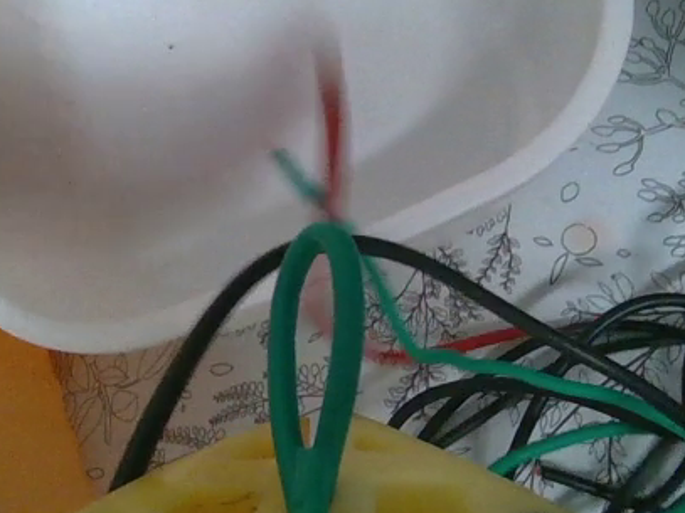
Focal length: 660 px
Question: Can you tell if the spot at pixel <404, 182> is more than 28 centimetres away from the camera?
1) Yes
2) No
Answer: 2

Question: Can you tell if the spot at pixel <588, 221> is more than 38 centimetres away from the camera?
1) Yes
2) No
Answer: 2

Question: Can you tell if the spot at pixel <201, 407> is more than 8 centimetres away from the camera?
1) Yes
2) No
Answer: 1

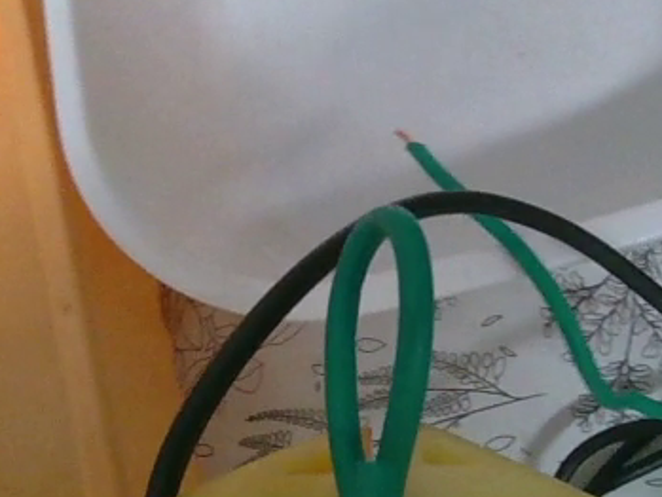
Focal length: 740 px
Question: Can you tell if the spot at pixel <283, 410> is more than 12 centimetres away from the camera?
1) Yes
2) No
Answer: 1

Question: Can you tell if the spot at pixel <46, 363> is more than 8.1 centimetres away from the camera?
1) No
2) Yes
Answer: 2

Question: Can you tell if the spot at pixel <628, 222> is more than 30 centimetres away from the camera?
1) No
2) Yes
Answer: 1

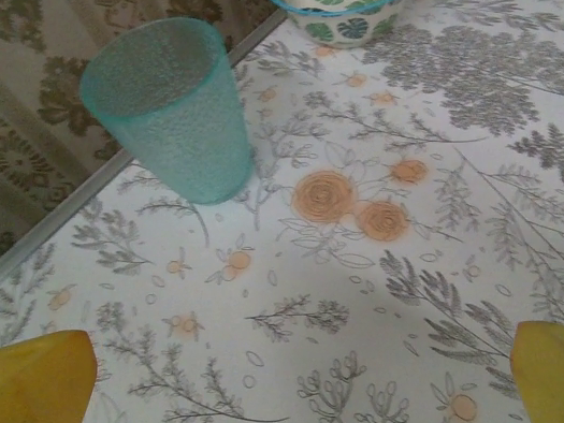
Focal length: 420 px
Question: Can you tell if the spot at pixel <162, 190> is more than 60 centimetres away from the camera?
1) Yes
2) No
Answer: 2

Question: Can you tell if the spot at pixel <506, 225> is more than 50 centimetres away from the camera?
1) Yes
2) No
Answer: 2

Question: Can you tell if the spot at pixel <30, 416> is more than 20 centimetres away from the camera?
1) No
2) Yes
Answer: 1

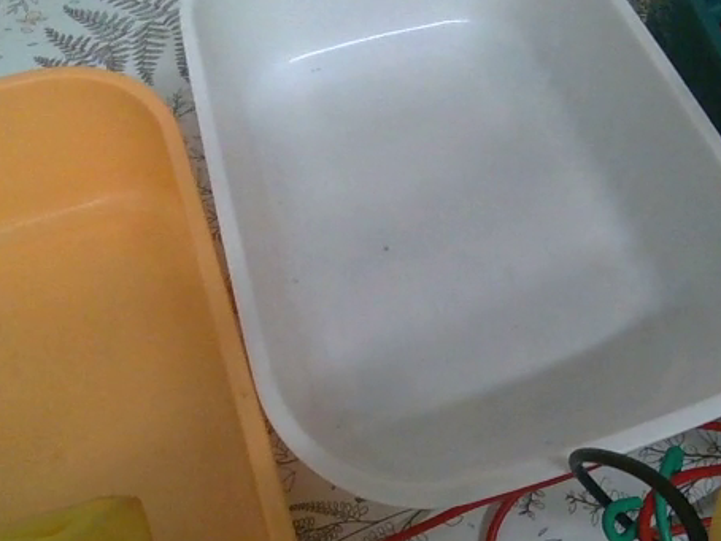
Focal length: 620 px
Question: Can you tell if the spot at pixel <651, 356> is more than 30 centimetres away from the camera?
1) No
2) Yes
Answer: 1

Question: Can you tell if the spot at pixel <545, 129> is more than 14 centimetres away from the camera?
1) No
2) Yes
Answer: 2

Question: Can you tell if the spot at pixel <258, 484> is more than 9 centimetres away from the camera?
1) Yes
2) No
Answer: 1

